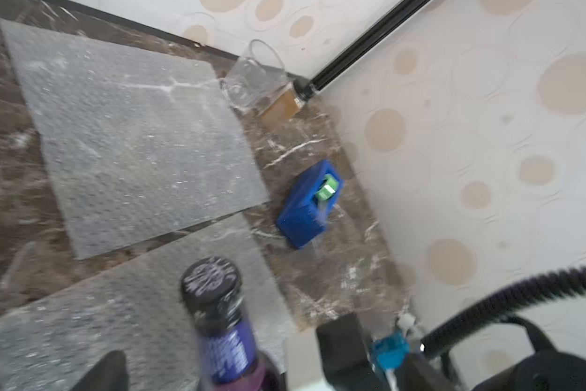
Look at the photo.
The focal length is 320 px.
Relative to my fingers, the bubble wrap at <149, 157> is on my left.
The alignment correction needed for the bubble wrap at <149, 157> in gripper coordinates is 0.141 m left and 0.056 m down.
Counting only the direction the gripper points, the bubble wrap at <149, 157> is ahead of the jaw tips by 0.306 m.
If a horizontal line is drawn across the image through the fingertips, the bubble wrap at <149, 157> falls above it.
